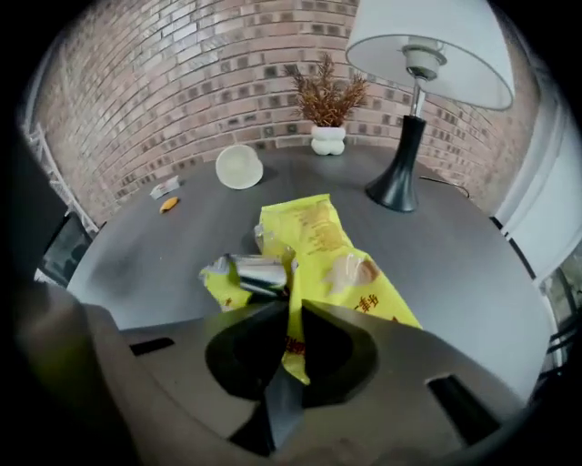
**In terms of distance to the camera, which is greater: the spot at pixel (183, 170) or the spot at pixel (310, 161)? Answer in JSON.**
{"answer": "spot at pixel (183, 170)"}

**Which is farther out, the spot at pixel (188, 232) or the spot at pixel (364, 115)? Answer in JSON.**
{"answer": "spot at pixel (364, 115)"}

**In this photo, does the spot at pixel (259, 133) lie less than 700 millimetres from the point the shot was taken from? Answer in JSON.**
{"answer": true}

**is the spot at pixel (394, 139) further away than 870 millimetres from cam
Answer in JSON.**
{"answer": false}

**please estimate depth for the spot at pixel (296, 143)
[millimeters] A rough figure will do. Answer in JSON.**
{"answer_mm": 557}

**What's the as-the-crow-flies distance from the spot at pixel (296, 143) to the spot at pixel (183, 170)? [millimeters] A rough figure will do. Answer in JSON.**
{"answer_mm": 507}

